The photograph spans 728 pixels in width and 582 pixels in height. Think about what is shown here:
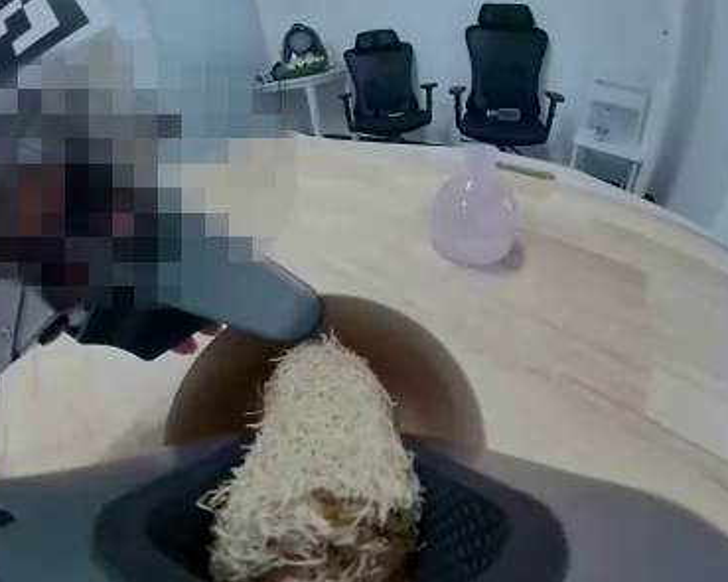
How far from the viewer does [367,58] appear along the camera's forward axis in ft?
6.330

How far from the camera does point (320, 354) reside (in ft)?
0.359

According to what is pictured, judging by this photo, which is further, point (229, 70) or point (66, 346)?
point (229, 70)

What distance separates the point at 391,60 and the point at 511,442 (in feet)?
8.305

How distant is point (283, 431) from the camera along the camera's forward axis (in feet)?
0.264

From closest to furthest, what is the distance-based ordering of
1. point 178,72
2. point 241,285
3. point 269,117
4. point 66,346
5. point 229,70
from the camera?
point 241,285, point 66,346, point 178,72, point 229,70, point 269,117

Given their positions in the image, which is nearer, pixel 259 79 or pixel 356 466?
pixel 356 466

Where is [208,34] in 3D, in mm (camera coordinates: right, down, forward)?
(-1292, -2276, 1910)

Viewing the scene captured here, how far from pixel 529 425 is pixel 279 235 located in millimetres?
297

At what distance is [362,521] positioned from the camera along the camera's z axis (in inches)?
2.41

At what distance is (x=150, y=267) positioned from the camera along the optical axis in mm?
81

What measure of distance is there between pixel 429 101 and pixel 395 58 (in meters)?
0.476

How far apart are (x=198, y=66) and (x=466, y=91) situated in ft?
7.291

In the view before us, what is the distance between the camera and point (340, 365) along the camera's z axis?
0.105 meters

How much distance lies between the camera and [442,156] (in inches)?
18.24

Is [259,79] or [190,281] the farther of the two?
[259,79]

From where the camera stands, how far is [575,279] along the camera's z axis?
23.7 centimetres

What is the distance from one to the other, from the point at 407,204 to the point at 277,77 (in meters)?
2.697

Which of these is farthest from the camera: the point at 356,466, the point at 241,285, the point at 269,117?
the point at 269,117

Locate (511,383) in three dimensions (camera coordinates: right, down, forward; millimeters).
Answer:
(94, 57, 176)

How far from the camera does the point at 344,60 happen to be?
199.4 centimetres

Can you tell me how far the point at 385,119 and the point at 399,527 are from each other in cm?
229.0

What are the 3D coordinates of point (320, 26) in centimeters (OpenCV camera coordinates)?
(-31.1, -231.1, 208.2)
